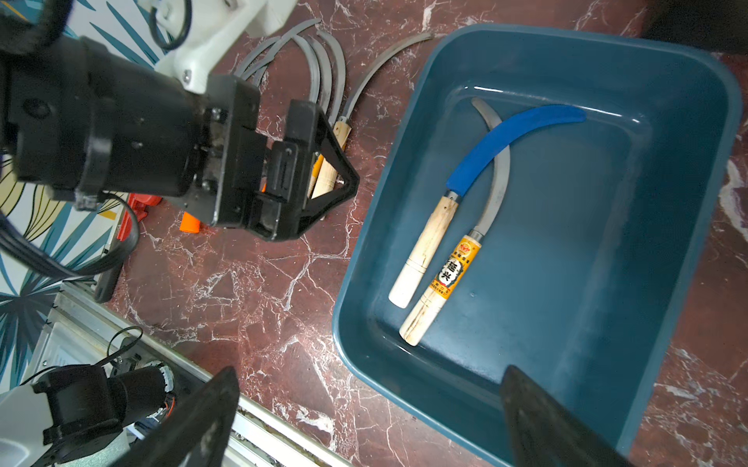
Left or right: which way must the jaws travel to line up with the blue blade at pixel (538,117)? right
How much further along its pointing direction must the tool tip go to reach the level of the blue blade in inches? Round it. Just the number. 10
